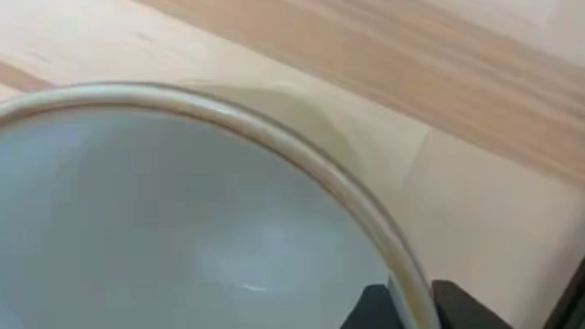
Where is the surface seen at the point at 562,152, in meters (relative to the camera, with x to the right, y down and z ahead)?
(0.093, -0.004, 0.180)

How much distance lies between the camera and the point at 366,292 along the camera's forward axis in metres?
0.10

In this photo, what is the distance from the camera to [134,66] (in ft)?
0.63

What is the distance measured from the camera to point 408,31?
0.585ft

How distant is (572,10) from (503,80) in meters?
0.03

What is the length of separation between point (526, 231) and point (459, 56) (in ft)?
0.22

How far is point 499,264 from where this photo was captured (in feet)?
0.63

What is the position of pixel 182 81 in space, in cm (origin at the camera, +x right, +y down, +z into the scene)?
(-3.6, -2.7, 19.2)

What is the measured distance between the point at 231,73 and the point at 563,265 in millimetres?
136

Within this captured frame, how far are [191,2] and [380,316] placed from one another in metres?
0.13

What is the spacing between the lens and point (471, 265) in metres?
0.19

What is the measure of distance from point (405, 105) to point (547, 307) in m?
0.09

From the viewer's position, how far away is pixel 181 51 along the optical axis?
0.623 feet

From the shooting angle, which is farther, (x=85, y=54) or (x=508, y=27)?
(x=85, y=54)

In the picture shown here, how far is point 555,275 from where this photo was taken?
19.0 cm

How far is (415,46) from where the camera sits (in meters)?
0.18

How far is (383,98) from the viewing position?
0.18m

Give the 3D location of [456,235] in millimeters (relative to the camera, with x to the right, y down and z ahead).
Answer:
(59, 26, 192)

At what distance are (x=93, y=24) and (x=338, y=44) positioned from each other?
81 millimetres
